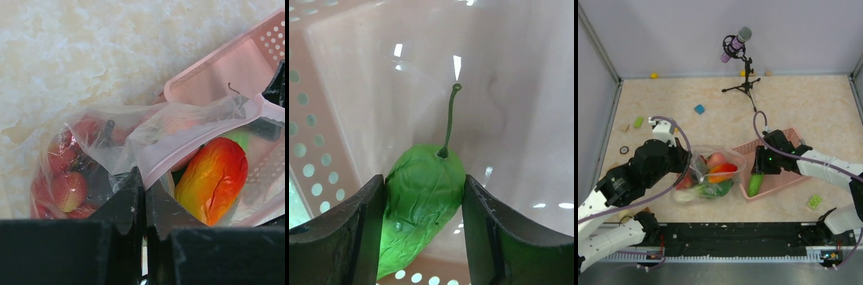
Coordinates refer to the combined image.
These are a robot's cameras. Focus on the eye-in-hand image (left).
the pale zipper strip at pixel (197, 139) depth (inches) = 5.1
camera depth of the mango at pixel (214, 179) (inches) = 8.6
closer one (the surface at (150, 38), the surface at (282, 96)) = surface at (282, 96)
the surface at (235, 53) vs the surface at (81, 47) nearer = surface at (81, 47)
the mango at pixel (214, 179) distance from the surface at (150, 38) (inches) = 12.0
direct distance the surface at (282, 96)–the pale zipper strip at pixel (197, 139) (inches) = 9.1
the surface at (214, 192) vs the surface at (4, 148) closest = surface at (214, 192)
